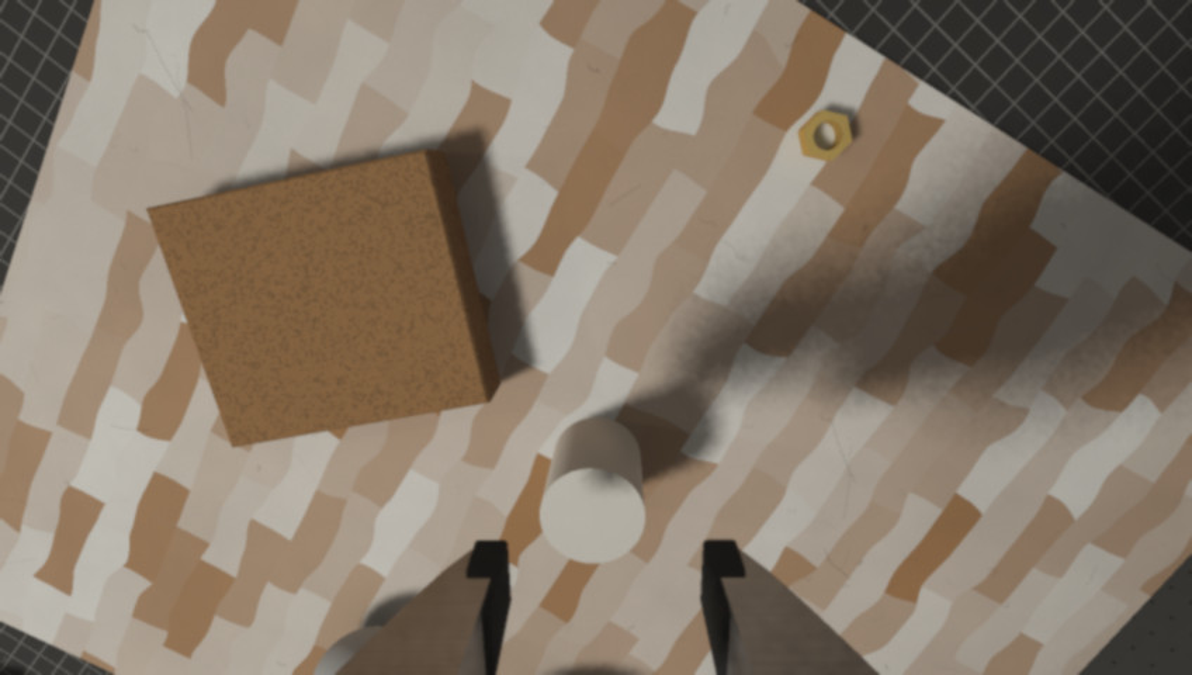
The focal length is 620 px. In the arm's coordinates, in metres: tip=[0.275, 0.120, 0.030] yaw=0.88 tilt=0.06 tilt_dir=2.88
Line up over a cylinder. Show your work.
Cylinder: at (593, 492)
Spot straight below the gripper: (608, 494)
Offset right in the picture: about -0.004 m
Offset up in the picture: about 0.000 m
Picture right, in the arm's axes = (cos(yaw), sin(yaw)) = (cos(0.88), sin(0.88)) = (0.637, 0.771)
Picture up, in the arm's axes = (-sin(yaw), cos(yaw)) = (-0.771, 0.637)
Move = offset right * picture right + offset up * picture up = -0.004 * (0.637, 0.771) + 0.000 * (-0.771, 0.637) = (-0.003, -0.003) m
Target = tip + move = (0.275, 0.120) + (-0.003, -0.003) = (0.272, 0.117) m
Length of the move = sqrt((-0.003)^2 + (-0.003)^2) = 0.004 m
Lined up to begin with (within 0.02 m)? 0.004 < 0.02, so yes
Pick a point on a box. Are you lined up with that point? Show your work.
Box: at (331, 297)
Spot straight below the gripper: (608, 494)
Offset right in the picture: about -0.082 m
Offset up in the picture: about 0.054 m
Picture right, in the arm's axes = (cos(yaw), sin(yaw)) = (cos(0.88), sin(0.88)) = (0.637, 0.771)
Picture up, in the arm's axes = (-sin(yaw), cos(yaw)) = (-0.771, 0.637)
Move = offset right * picture right + offset up * picture up = -0.082 * (0.637, 0.771) + 0.054 * (-0.771, 0.637) = (-0.094, -0.029) m
Target = tip + move = (0.275, 0.120) + (-0.094, -0.029) = (0.181, 0.091) m
Length of the move = sqrt((-0.094)^2 + (-0.029)^2) = 0.098 m
Lined up (within 0.02 m)? 0.098 >= 0.02, so no
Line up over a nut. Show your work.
Nut: at (838, 128)
Spot straight below the gripper: (608, 494)
Offset right in the picture: about 0.069 m
Offset up in the picture: about 0.101 m
Picture right, in the arm's axes = (cos(yaw), sin(yaw)) = (cos(0.88), sin(0.88)) = (0.637, 0.771)
Picture up, in the arm's axes = (-sin(yaw), cos(yaw)) = (-0.771, 0.637)
Move = offset right * picture right + offset up * picture up = 0.069 * (0.637, 0.771) + 0.101 * (-0.771, 0.637) = (-0.034, 0.118) m
Target = tip + move = (0.275, 0.120) + (-0.034, 0.118) = (0.241, 0.238) m
Length of the move = sqrt((-0.034)^2 + 0.118^2) = 0.123 m
Lined up to begin with (within 0.02 m)? 0.123 >= 0.02, so no
